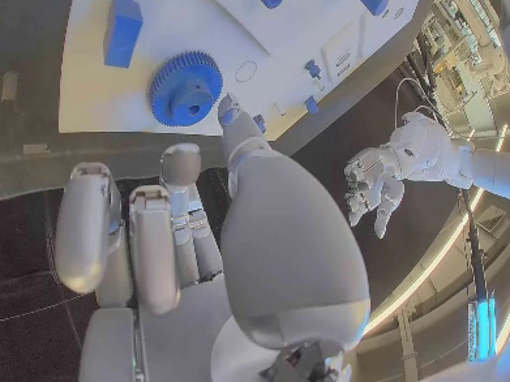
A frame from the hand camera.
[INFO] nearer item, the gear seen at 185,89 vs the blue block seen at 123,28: The blue block.
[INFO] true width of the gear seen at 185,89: 5.6 cm.
